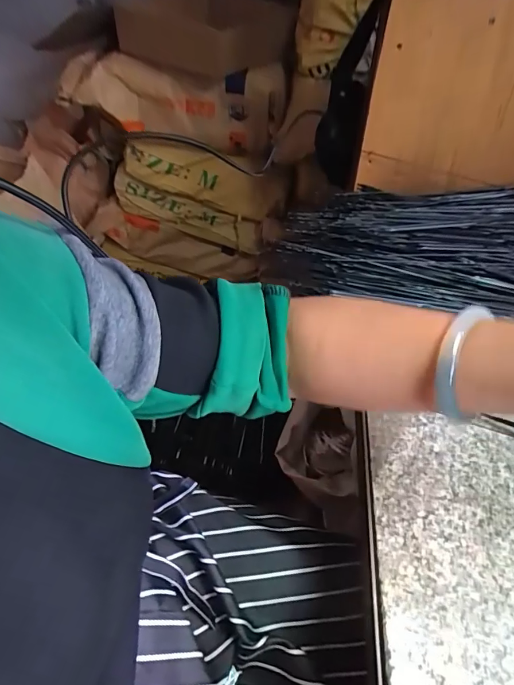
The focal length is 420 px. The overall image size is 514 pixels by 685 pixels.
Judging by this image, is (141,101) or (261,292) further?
(141,101)

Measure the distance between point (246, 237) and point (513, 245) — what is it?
0.842 m

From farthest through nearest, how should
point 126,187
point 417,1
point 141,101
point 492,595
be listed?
point 126,187 > point 141,101 > point 417,1 > point 492,595

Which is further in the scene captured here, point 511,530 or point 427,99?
point 427,99

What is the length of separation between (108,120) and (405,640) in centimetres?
139.2

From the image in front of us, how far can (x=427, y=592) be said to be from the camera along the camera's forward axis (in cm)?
31.7

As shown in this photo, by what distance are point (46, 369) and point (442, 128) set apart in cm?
58.7

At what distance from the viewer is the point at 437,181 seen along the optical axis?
62.7cm

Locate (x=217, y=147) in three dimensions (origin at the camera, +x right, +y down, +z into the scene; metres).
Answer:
(-0.103, -0.510, 1.092)

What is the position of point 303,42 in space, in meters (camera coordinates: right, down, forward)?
(0.108, -0.695, 0.970)

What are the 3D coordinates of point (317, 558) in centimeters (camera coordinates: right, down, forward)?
(6.7, 24.1, 46.6)

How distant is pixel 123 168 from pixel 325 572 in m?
1.192

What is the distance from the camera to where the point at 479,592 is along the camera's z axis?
12.47 inches

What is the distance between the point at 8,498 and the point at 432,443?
0.348 meters

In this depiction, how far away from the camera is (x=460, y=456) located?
39.0 cm

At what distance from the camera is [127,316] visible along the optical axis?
0.239 metres

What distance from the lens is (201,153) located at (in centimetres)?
106.3

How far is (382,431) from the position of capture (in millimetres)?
411

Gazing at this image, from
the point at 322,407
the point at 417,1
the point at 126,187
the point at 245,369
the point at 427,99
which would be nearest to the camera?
the point at 245,369

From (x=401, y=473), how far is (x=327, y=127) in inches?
22.20

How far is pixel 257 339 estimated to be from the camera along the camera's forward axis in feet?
0.932

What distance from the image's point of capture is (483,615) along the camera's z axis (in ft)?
1.007

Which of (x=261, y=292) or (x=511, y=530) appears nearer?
(x=261, y=292)
